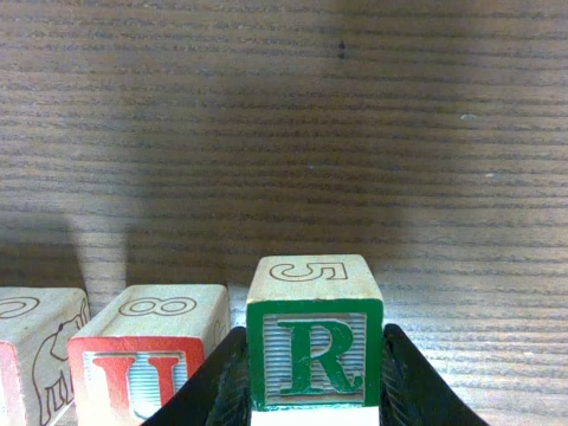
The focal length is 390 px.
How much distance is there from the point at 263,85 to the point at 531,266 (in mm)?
94

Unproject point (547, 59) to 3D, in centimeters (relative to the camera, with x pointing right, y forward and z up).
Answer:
(7.0, 9.8, 4.1)

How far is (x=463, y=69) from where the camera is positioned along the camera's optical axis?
0.099 m

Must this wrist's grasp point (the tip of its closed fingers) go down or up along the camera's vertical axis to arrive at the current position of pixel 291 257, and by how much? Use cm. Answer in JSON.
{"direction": "up", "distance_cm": 2.1}

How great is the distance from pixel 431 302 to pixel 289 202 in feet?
0.171

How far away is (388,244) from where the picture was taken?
11.0cm

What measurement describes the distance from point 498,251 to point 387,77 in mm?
60

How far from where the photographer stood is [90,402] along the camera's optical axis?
0.090 m

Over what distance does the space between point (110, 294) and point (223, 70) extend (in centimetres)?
7.2

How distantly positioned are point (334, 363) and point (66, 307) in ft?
0.244

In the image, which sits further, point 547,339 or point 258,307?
point 547,339

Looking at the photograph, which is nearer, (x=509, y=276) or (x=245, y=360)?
(x=245, y=360)

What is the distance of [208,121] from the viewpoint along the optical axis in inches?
4.14

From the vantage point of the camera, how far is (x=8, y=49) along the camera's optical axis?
10.4 cm

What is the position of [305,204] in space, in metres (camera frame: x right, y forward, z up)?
(0.006, 0.109, 0.002)

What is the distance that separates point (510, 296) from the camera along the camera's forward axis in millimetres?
112

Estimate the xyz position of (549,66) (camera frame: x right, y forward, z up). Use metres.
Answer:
(0.071, 0.098, 0.039)

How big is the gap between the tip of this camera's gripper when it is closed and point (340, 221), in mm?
36

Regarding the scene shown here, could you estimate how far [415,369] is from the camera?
6.9 centimetres

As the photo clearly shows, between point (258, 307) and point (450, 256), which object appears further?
point (450, 256)

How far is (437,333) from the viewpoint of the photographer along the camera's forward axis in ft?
0.377

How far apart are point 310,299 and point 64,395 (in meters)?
0.074

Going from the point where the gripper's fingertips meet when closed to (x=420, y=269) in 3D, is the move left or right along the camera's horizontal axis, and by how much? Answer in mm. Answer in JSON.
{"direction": "right", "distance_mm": 36}

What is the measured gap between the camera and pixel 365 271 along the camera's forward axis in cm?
9.5

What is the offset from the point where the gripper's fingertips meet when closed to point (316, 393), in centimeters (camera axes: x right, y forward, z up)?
(0.2, -1.1, -0.6)
